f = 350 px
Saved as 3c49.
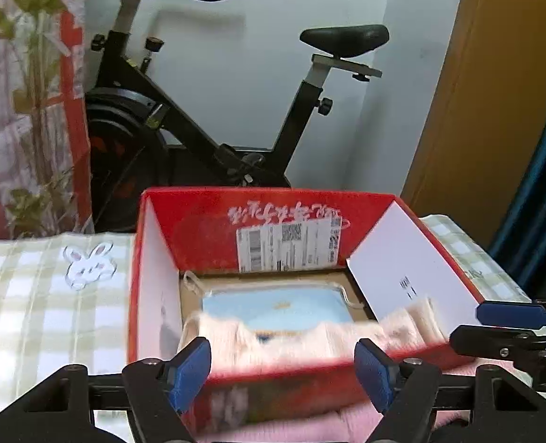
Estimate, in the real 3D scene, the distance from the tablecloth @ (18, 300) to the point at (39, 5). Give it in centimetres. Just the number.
61.1

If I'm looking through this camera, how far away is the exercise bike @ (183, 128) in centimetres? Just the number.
102.6

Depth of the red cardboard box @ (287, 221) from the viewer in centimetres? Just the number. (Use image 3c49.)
41.4

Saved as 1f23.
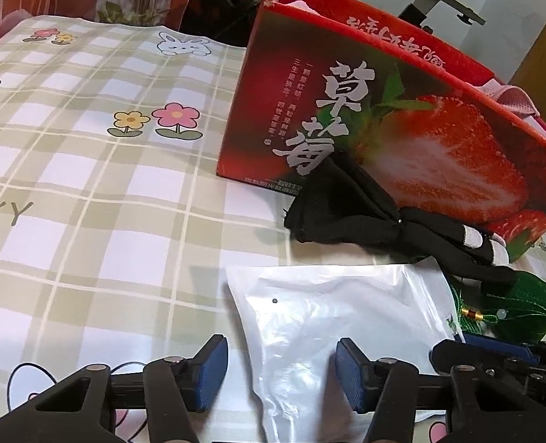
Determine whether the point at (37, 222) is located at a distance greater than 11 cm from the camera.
Yes

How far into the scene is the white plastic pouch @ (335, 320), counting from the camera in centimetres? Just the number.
17.3

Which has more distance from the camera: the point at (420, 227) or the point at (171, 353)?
point at (420, 227)

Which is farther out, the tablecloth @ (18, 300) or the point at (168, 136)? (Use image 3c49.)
point at (168, 136)

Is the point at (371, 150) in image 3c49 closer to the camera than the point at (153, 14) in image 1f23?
No

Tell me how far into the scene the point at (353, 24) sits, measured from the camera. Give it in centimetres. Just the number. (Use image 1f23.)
35.9

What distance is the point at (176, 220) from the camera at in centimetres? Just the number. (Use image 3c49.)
38.1

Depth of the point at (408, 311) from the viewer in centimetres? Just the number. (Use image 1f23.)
19.1

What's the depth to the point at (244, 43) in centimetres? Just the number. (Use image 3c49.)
114.6

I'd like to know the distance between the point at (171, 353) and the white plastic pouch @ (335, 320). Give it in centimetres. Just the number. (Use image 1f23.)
8.3

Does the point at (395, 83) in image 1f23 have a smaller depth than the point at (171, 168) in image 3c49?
Yes

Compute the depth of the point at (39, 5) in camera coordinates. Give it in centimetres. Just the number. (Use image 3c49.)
51.9

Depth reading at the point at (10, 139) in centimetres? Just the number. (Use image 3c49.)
56.0

